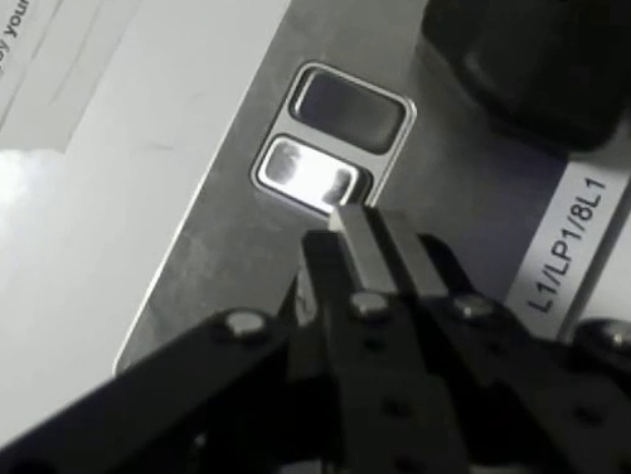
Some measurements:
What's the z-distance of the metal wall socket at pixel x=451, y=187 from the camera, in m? 0.202 m, roughly.
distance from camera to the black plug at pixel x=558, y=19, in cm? I'd estimate 17.5 cm.
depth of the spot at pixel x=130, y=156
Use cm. Maybe 20.9 cm.
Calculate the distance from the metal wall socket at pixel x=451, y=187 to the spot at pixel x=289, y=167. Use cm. roughly 3.7 cm
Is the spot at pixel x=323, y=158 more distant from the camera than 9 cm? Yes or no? Yes.
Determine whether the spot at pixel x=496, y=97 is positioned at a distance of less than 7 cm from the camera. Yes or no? No.
